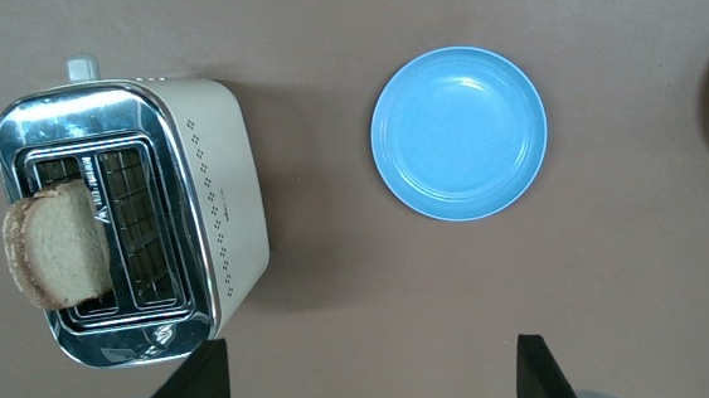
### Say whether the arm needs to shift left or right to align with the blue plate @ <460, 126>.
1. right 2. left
1

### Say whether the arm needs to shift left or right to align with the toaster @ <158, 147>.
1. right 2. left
2

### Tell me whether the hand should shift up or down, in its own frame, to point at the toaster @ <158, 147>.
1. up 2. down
1

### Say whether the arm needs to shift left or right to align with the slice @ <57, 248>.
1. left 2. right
1

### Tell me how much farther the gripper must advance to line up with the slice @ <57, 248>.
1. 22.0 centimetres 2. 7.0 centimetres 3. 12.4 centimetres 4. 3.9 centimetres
1

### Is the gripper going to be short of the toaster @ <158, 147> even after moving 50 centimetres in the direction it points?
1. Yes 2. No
2

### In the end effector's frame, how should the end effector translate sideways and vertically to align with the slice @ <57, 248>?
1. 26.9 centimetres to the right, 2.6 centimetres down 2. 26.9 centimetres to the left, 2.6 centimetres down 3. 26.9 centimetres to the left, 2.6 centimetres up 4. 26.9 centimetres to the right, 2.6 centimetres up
2

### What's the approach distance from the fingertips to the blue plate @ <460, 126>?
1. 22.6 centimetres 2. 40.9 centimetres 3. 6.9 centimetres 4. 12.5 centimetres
2

